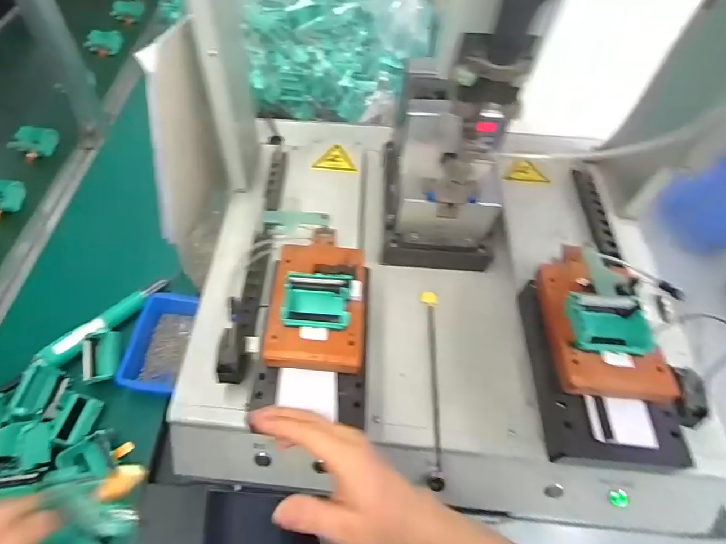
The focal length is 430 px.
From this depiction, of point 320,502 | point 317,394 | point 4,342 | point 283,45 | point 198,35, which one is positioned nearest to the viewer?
point 320,502

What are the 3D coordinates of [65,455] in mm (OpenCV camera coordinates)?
(-381, 235, 506)

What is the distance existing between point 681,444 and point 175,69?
2.134 ft

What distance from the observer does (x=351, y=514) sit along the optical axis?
315 mm

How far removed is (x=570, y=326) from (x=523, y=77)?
25.3 centimetres

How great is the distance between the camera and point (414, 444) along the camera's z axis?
18.82 inches

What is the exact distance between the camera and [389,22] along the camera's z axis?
3.361 feet

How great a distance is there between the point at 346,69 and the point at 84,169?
0.63m

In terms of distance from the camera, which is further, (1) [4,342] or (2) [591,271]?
(1) [4,342]

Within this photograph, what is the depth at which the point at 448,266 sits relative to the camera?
61.4cm

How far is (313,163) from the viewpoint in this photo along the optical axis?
699 millimetres

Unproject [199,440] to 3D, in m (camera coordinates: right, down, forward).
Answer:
(-0.191, 0.196, 0.477)

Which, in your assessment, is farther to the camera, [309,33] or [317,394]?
[309,33]

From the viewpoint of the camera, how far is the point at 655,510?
20.24 inches

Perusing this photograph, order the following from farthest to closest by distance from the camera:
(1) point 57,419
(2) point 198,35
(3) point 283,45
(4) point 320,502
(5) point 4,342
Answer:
(3) point 283,45 → (5) point 4,342 → (1) point 57,419 → (2) point 198,35 → (4) point 320,502

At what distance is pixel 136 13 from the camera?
3.906 ft

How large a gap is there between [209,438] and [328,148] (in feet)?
1.60

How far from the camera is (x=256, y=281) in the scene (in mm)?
551

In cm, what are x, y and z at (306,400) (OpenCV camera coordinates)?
(-5.8, 12.8, 41.9)

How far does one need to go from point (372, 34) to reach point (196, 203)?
2.228 feet

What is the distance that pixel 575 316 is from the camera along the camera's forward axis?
18.52 inches

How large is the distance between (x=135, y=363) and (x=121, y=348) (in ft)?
0.10

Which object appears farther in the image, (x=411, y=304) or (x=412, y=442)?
(x=411, y=304)
